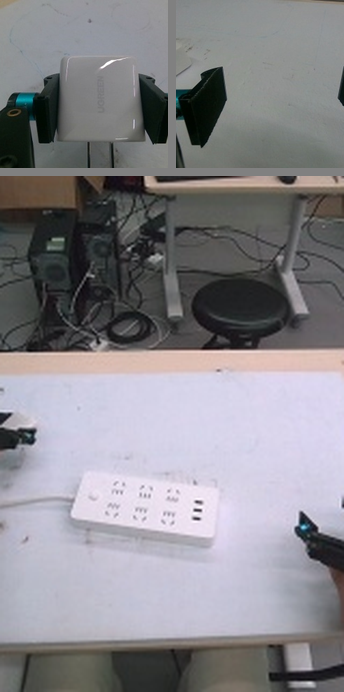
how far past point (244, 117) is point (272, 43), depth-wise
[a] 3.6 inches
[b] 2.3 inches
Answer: a
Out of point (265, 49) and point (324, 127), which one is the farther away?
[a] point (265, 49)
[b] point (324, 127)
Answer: a
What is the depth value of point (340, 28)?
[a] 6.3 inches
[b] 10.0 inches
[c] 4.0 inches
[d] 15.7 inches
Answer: b
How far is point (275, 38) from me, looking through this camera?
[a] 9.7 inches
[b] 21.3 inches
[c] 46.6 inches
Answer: a
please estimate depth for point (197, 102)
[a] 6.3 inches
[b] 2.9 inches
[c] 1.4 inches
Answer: b
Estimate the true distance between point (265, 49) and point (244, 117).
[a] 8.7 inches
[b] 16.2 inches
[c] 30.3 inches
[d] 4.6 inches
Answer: d
